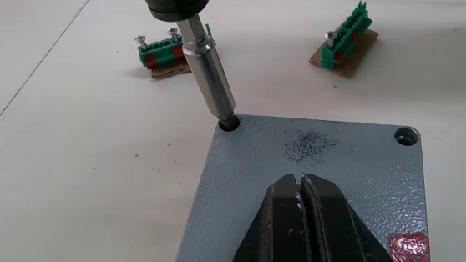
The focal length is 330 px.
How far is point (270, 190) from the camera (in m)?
0.087
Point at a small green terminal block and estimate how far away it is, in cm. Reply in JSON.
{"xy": [340, 43], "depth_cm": 19.6}
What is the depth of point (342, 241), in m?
0.066
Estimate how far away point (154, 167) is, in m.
0.182
